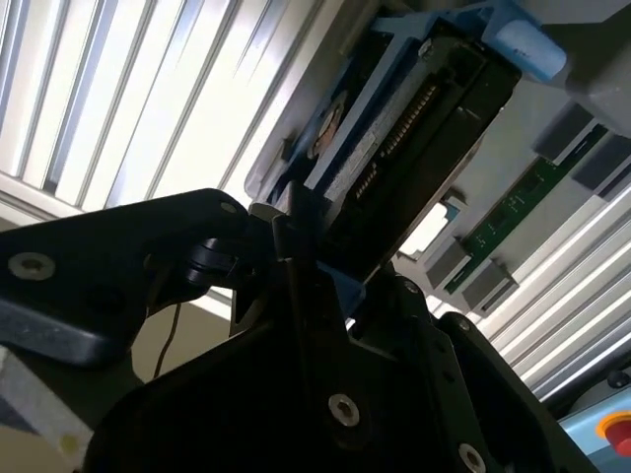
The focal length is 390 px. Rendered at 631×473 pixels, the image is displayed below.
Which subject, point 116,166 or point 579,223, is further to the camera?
point 579,223

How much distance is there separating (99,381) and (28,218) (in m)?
0.275

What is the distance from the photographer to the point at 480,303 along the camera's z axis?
0.277 meters

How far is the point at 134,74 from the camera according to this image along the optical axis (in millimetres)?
229

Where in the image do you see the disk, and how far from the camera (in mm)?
[414, 127], 93 mm

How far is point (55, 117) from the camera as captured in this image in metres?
0.242

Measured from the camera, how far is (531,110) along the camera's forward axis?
0.769 ft

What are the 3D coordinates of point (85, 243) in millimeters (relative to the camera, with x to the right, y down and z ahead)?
(-45, 2, 76)

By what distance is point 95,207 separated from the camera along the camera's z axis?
272mm

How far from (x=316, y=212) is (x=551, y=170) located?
0.183m

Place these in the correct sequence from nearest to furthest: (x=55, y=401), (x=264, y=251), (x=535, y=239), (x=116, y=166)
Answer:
(x=55, y=401) → (x=264, y=251) → (x=116, y=166) → (x=535, y=239)

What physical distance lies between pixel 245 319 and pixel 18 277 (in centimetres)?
5.0

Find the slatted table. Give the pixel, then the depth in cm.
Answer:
(118,89), 23.3 cm

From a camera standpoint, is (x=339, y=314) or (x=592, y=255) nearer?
(x=339, y=314)

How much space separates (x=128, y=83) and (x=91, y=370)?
0.710ft

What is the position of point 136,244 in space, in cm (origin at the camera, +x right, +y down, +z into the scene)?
(-3.8, 0.2, 8.2)

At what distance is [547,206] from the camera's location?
0.872 feet

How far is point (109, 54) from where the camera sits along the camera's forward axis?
22.4 cm

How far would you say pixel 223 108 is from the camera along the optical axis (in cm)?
23.9
